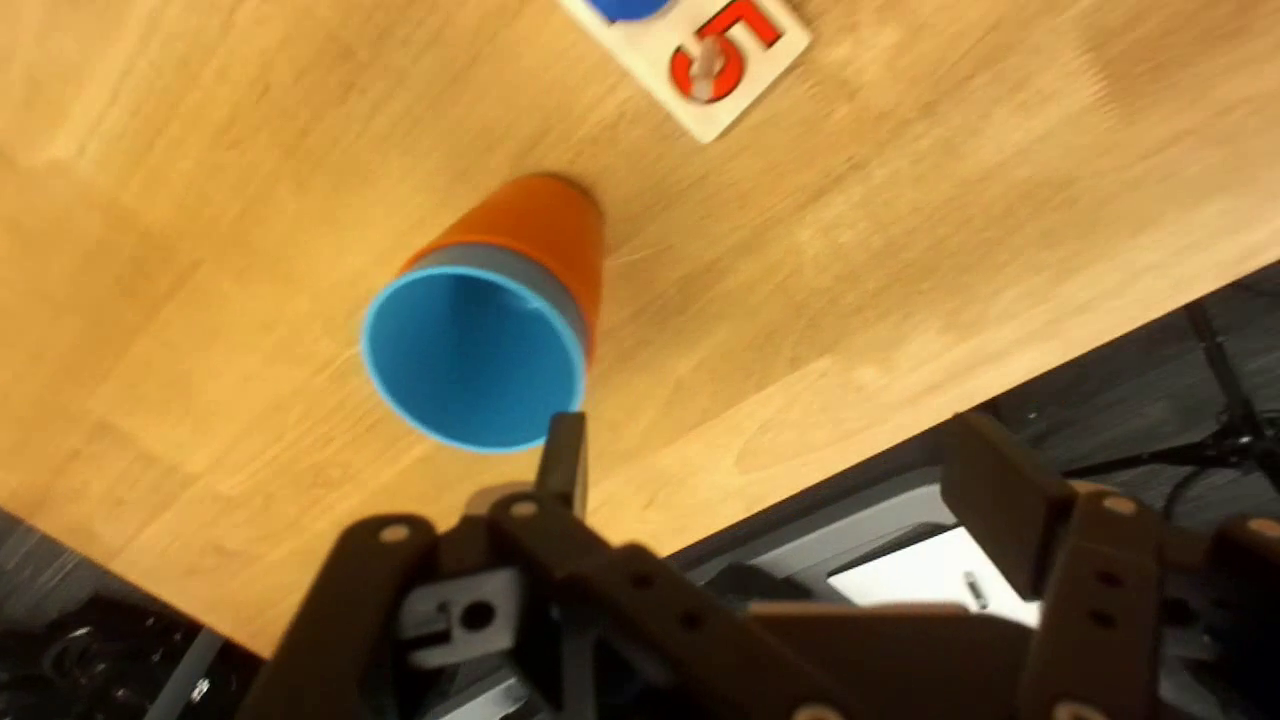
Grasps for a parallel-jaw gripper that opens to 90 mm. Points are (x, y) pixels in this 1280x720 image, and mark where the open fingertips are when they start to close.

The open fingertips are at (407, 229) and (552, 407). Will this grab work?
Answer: Yes

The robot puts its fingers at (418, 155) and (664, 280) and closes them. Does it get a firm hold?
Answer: No

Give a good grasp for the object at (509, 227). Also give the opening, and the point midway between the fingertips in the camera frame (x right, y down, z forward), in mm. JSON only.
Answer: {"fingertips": [[374, 261], [602, 377]], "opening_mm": 90, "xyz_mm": [-54, -15, 263]}

